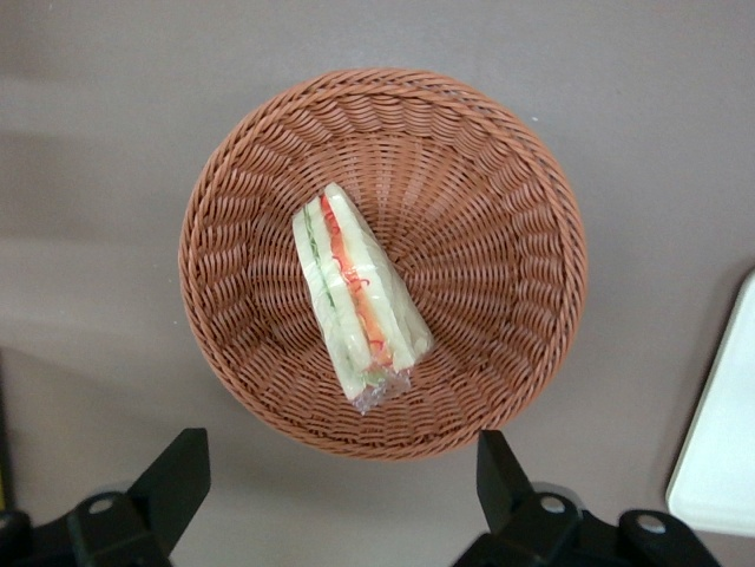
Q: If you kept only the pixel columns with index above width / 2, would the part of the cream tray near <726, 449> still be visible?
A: yes
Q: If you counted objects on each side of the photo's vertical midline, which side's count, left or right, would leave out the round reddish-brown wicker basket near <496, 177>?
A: left
